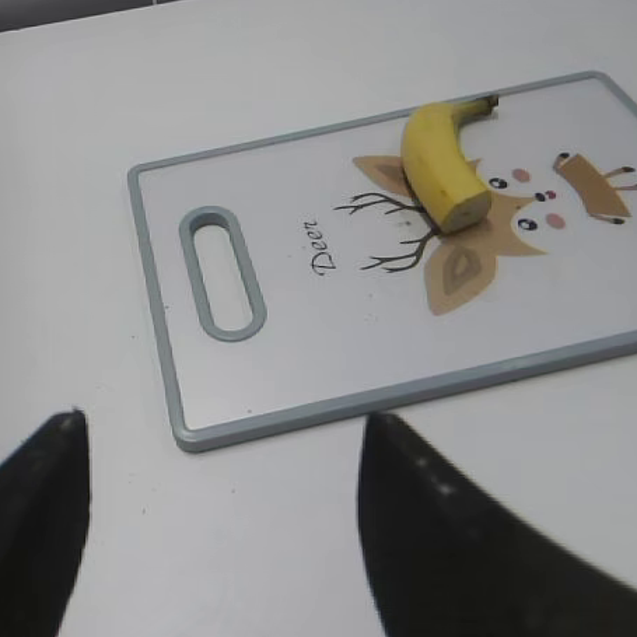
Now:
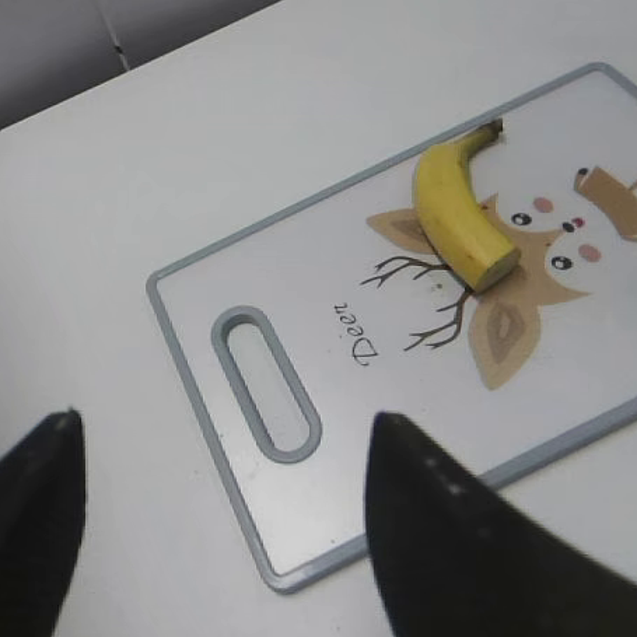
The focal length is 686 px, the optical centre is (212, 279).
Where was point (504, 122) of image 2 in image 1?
[499, 101]
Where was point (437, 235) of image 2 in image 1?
[416, 173]
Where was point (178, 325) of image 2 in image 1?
[150, 211]
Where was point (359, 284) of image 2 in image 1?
[332, 209]
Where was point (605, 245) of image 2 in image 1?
[571, 217]
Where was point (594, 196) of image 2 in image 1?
[570, 177]
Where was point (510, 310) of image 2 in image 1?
[469, 253]
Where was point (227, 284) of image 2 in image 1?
[206, 186]
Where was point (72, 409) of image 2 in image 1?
[26, 262]
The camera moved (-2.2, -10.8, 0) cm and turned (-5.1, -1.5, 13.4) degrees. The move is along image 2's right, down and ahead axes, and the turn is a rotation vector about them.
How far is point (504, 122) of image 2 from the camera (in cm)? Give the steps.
Match in image 1: (499, 101)
Lens distortion: small
With the camera's turn undone = (499, 101) rotated by (5.1, 1.5, -13.4) degrees = (471, -35)
Parallax in y = -35 - 122 = -157 px
Pixels from centre = -35 - 279 = -314 px
Depth = (focal length × move down - pixels from centre × move ahead) / parallax = (686 × (-10.8) - (-314) × 0) / (-157) = (-7408.8 - 0) / (-157) = -7408.8 / (-157) = 47.2 cm
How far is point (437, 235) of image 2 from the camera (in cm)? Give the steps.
Match in image 1: (416, 173)
Lens distortion: small
With the camera's turn undone = (416, 173) rotated by (5.1, 1.5, -13.4) degrees = (402, 61)
Parallax in y = 61 - 235 = -174 px
Pixels from centre = 61 - 279 = -218 px
Depth = (focal length × move down - pixels from centre × move ahead) / parallax = (686 × (-10.8) - (-218) × 0) / (-174) = (-7408.8 - 0) / (-174) = -7408.8 / (-174) = 42.6 cm
